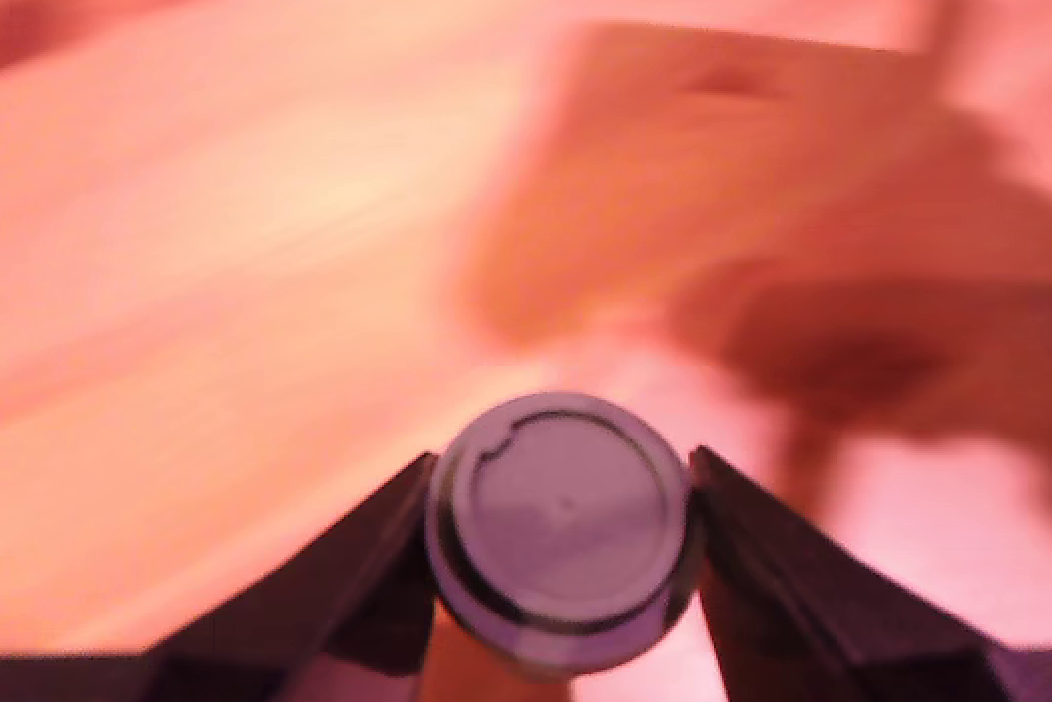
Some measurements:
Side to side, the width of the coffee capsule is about 1.3 inches.
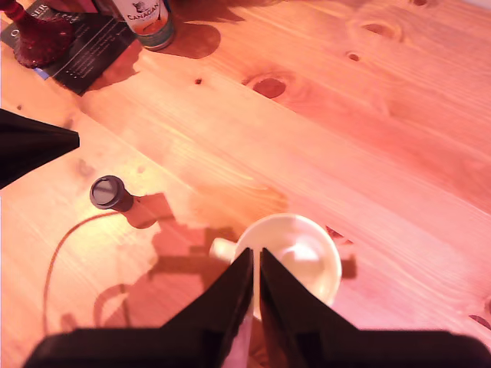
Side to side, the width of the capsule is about 1.8 inches.
